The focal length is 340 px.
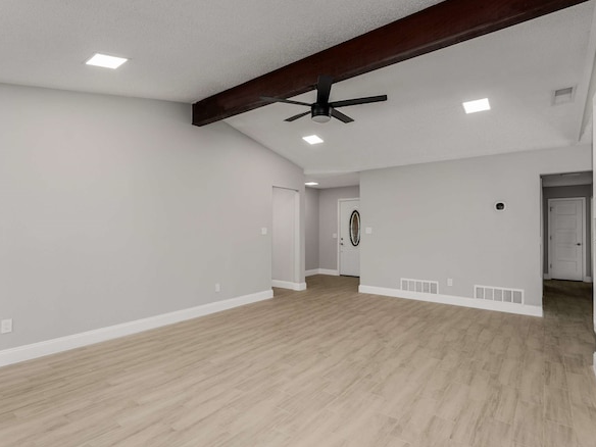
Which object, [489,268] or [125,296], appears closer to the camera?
[125,296]

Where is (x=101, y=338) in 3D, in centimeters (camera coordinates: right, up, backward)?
(-229, -134, -393)

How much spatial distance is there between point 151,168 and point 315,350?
121 inches

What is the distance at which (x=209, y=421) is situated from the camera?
2.33 meters

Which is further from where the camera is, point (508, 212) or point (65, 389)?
point (508, 212)

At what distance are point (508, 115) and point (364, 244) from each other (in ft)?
11.1

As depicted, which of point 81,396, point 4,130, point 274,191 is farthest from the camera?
point 274,191

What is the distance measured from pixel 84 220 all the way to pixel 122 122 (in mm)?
1286

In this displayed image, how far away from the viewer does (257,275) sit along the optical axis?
6083 mm

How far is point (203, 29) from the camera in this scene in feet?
8.86

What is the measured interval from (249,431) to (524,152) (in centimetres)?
546

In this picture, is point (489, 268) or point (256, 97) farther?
point (489, 268)

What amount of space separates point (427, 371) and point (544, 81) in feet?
10.0

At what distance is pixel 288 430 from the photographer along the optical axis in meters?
2.24

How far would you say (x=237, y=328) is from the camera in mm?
4479

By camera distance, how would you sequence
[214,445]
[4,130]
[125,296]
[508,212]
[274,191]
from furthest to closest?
[274,191] → [508,212] → [125,296] → [4,130] → [214,445]

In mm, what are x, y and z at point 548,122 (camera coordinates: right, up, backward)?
(3130, 1256, -4416)

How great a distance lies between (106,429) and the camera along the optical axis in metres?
2.23

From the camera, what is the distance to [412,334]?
427 centimetres

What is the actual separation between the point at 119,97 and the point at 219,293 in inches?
120

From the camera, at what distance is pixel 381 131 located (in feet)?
16.5

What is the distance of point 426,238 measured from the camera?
6202 mm

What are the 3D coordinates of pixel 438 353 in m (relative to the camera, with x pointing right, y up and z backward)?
(1.47, -1.36, -3.63)
